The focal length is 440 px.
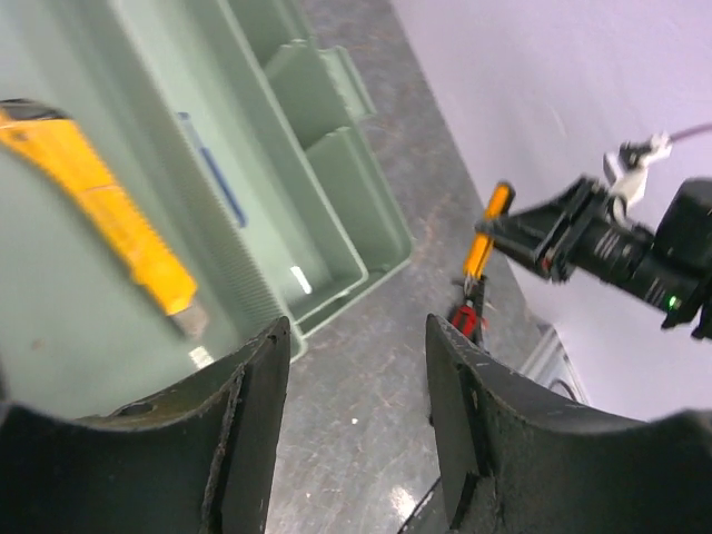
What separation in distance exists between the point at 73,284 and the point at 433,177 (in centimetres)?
61.4

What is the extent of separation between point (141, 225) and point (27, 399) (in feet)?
0.310

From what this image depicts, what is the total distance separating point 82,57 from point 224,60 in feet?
0.447

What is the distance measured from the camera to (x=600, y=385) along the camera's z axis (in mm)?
875

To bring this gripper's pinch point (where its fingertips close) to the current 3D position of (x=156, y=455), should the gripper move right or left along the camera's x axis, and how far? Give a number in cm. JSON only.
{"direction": "left", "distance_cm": 2.3}

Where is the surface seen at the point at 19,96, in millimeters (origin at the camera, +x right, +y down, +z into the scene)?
(-169, -85, 212)

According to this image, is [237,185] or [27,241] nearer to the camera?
[27,241]

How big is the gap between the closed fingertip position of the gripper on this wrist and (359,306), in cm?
42.9

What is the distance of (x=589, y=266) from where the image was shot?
1.407 ft

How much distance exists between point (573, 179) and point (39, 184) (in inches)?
29.46

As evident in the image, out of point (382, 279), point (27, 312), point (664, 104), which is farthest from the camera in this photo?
point (664, 104)

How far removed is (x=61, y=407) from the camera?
0.651 feet

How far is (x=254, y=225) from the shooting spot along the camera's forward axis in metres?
0.358

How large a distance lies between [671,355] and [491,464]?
882 millimetres

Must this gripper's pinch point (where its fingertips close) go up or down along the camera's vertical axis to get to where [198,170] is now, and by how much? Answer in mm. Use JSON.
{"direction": "up", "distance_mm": 71}

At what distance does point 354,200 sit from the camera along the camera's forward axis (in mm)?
524

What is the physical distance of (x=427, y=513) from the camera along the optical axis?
0.575 m

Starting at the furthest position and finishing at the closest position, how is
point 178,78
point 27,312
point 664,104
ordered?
point 664,104
point 178,78
point 27,312

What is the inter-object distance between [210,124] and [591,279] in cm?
71.9

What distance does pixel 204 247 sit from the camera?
0.260 m

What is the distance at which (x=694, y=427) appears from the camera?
33 mm

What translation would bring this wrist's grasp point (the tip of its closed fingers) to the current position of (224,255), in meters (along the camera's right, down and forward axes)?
(-0.077, -0.027, 0.101)

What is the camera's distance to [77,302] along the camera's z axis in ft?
0.692

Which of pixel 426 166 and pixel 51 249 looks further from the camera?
pixel 426 166

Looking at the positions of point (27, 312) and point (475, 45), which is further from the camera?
point (475, 45)

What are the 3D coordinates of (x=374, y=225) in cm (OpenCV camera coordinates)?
(1.4, -5.1, 52.0)

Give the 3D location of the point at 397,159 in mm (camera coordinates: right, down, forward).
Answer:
(56, -172, 691)
